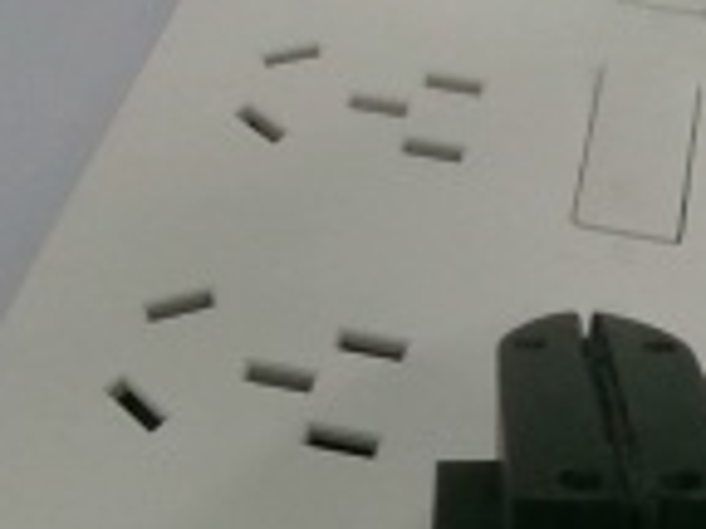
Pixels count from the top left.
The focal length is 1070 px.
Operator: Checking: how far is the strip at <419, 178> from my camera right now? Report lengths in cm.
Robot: 13.8
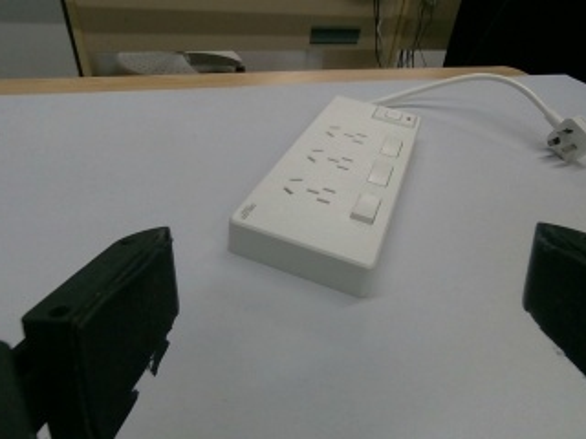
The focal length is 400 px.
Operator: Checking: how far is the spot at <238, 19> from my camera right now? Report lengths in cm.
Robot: 136.4
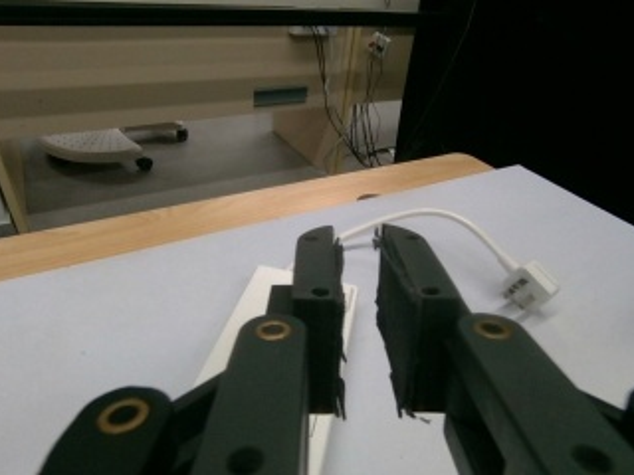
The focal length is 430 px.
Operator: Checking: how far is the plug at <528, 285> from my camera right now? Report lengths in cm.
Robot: 36.3
